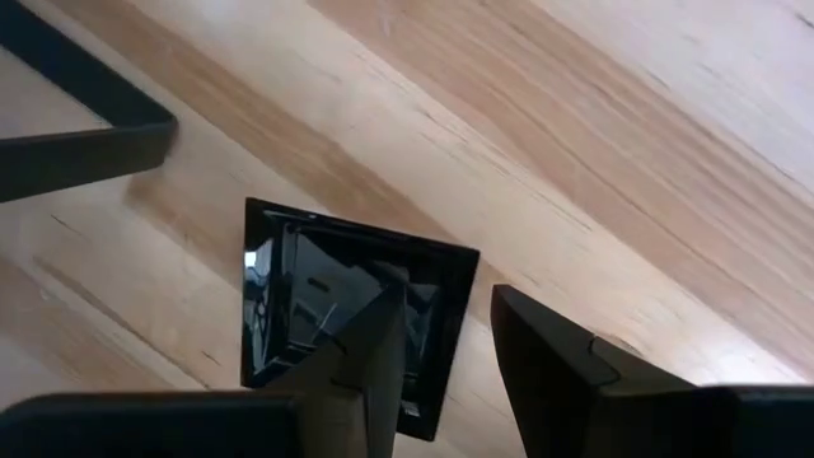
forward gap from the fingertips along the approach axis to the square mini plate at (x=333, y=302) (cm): 2.0
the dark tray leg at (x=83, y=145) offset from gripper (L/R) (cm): 8.8 to the left
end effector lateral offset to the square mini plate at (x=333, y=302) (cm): 3.7 to the left
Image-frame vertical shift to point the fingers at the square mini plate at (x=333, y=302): down
